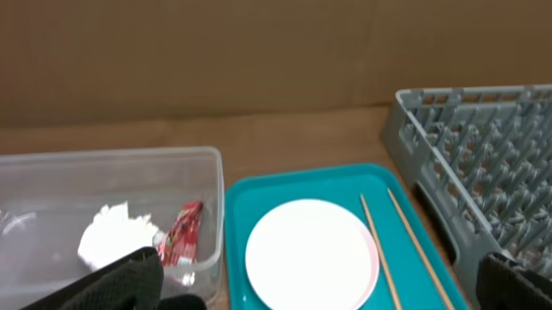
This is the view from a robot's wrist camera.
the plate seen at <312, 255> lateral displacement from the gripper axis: 0.012 metres to the left
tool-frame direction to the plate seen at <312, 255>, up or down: down
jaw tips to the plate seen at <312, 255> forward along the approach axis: 0.288 metres
